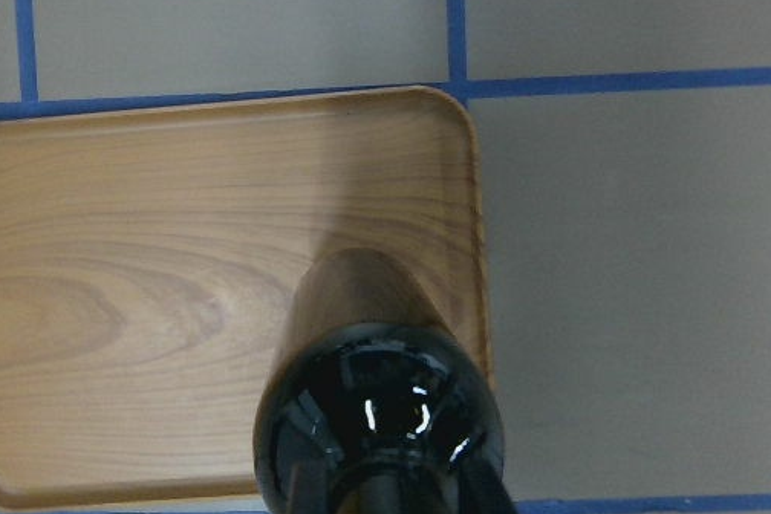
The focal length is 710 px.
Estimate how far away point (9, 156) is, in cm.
40.5
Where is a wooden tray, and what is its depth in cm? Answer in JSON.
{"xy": [123, 253], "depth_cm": 40.7}
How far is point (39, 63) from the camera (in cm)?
40.2
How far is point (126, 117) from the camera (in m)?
0.40
